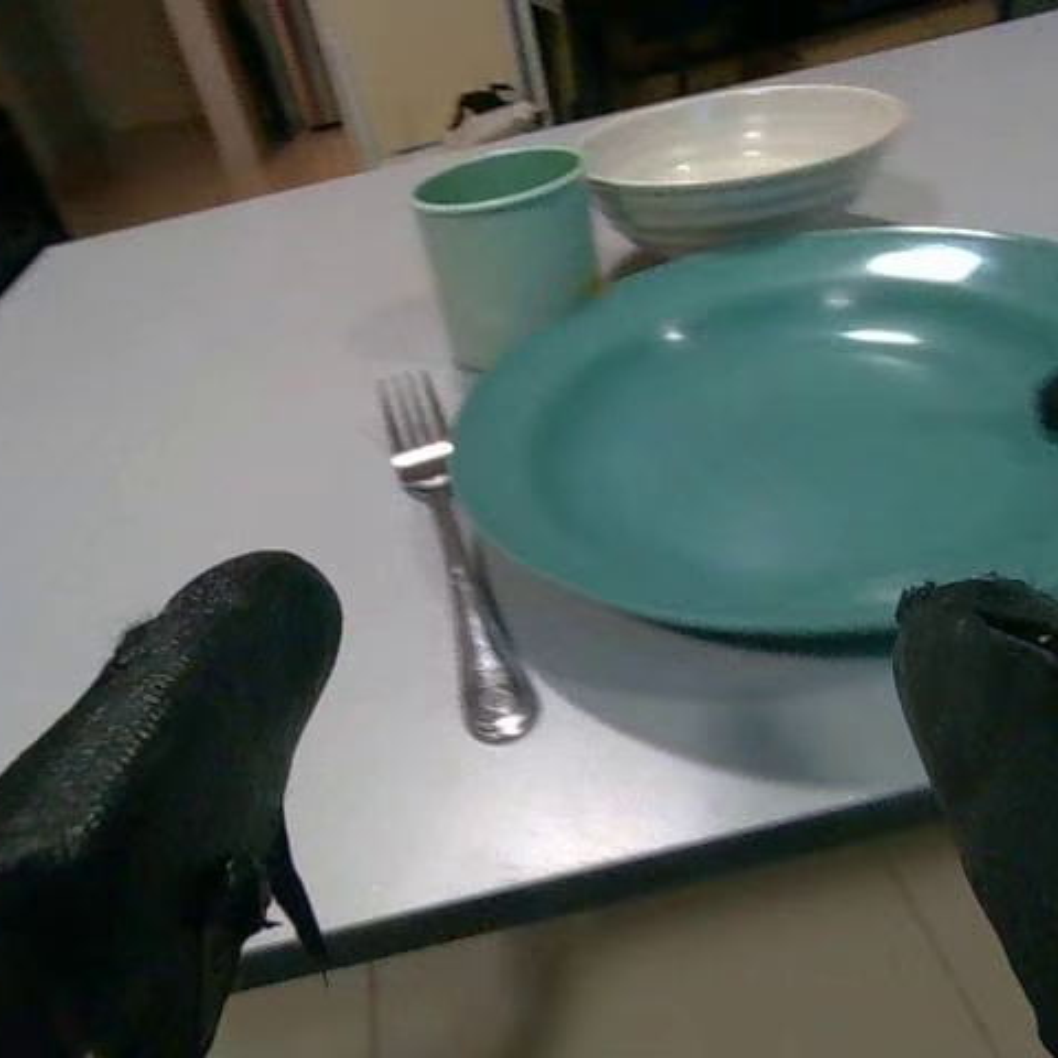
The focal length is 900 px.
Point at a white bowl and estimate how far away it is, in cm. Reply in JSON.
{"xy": [686, 197], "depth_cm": 36.5}
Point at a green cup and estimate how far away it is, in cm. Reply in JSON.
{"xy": [503, 219], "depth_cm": 34.2}
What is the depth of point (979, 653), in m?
0.083
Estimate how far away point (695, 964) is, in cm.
81.7
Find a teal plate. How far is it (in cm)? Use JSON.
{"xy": [774, 435], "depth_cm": 30.0}
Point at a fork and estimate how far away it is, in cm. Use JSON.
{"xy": [499, 710], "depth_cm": 23.3}
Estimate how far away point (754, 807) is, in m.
0.196
